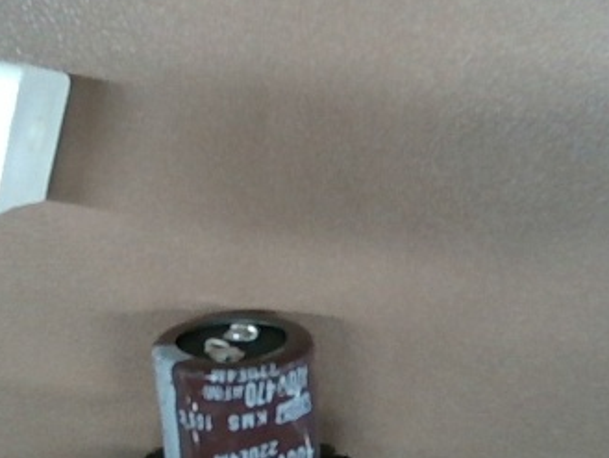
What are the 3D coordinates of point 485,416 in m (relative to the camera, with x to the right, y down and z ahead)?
(0.040, 0.041, 0.157)

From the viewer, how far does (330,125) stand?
0.464 feet

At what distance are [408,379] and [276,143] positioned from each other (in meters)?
0.058

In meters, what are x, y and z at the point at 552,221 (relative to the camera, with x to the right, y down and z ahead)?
(0.051, -0.001, 0.148)

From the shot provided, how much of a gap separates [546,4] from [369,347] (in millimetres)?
77

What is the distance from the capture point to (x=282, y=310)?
15.0 cm

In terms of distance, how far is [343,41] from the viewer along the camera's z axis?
0.138 meters

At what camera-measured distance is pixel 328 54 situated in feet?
0.455

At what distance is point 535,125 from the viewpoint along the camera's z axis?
0.143 metres

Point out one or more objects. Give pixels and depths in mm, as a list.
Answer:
- electrolytic capacitor (237, 438): 125 mm

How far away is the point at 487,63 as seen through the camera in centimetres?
14.0

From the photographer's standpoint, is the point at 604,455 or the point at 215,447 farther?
the point at 604,455

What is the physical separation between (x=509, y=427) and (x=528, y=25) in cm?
8.5

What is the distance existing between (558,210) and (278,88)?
0.203 ft

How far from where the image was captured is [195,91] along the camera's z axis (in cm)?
13.9

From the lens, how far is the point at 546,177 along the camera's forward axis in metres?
0.146
